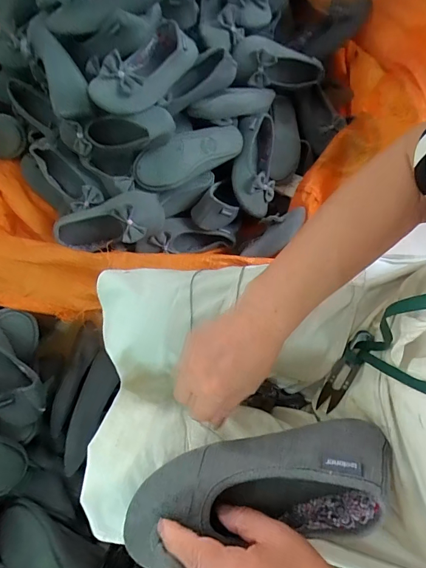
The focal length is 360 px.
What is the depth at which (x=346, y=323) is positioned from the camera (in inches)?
15.75

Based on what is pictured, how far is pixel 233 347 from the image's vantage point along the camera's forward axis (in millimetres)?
316

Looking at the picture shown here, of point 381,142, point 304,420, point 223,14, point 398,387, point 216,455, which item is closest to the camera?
point 398,387

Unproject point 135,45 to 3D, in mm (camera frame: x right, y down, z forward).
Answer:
(-152, -468, 703)

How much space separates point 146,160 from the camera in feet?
2.42

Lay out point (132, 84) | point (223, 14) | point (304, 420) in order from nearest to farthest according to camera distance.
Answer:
1. point (304, 420)
2. point (132, 84)
3. point (223, 14)

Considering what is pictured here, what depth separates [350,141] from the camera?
0.82 metres

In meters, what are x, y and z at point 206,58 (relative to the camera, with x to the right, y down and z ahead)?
(-0.013, -0.470, 0.745)

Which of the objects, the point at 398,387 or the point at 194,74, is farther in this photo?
the point at 194,74

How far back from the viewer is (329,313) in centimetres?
40.3

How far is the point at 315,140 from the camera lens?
0.93 m

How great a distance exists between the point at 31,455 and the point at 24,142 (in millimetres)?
703

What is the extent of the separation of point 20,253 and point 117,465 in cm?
51.8

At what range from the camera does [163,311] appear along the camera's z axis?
0.40 m

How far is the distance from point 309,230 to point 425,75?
1.905 feet

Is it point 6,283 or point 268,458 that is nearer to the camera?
point 268,458

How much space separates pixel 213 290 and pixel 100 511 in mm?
252

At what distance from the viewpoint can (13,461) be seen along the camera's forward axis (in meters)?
0.59

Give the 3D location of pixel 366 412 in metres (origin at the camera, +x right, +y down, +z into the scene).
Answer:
(0.151, 0.127, 0.355)

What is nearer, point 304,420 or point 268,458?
point 268,458

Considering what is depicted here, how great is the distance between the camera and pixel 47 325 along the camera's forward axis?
79.9 centimetres

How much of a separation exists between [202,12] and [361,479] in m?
0.94

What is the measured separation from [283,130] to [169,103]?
298 millimetres
